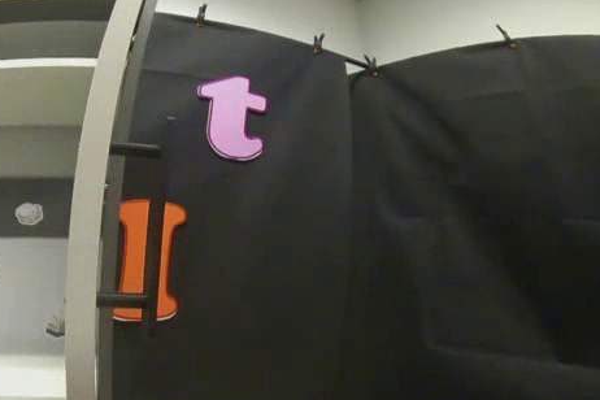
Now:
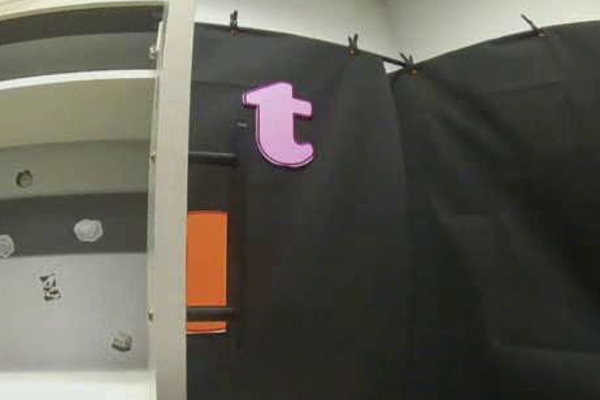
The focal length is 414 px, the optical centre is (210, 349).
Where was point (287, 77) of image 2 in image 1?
[246, 72]
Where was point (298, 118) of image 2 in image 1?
[251, 113]
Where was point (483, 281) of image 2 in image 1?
[422, 282]
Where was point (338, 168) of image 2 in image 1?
[285, 164]
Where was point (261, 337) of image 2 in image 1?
[198, 327]
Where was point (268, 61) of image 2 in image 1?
[230, 55]
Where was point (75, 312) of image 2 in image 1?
[11, 295]
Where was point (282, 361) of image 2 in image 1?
[215, 353]
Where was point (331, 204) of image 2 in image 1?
[275, 199]
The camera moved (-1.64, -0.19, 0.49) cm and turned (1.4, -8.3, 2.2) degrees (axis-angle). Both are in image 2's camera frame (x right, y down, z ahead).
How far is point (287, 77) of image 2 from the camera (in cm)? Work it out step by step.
Match in image 1: (246, 72)
Lens distortion: too large to triangulate
Estimated depth: about 91.8 cm
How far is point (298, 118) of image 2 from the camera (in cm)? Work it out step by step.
Match in image 1: (251, 113)
Lens distortion: too large to triangulate
Estimated depth: about 96.0 cm
